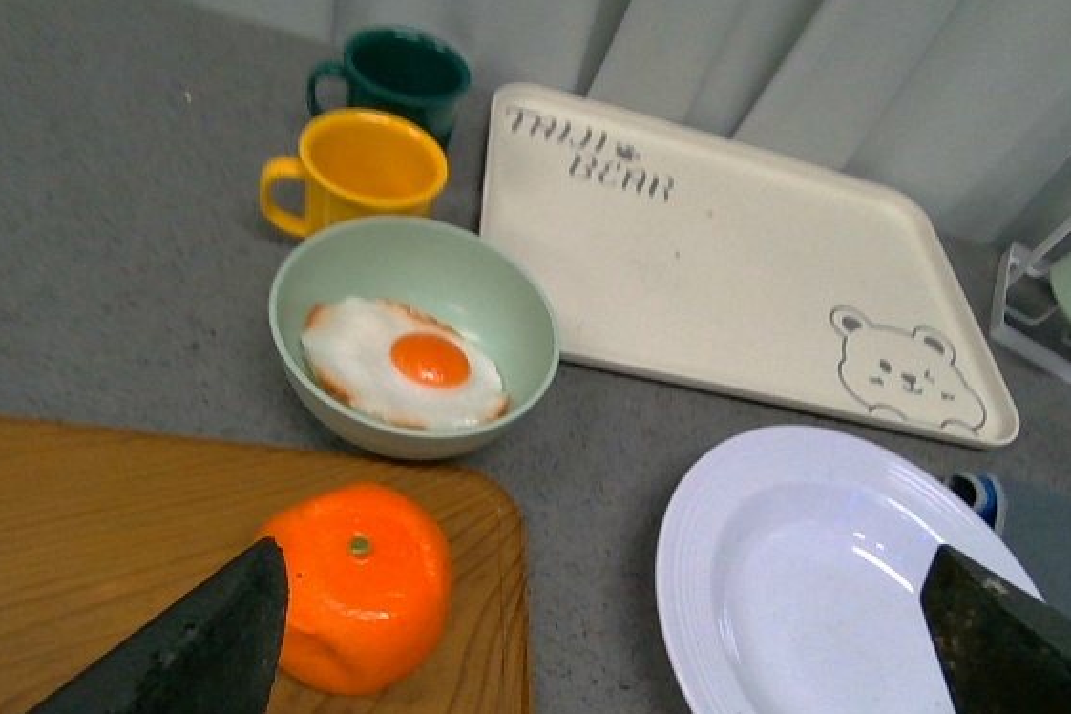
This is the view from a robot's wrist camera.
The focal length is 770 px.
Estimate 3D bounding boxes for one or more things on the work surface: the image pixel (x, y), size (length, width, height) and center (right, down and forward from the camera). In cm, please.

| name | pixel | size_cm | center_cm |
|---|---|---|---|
| green bowl | [451, 273] | [13.6, 12.8, 5.3] | [-5.8, 0.2, 37.2] |

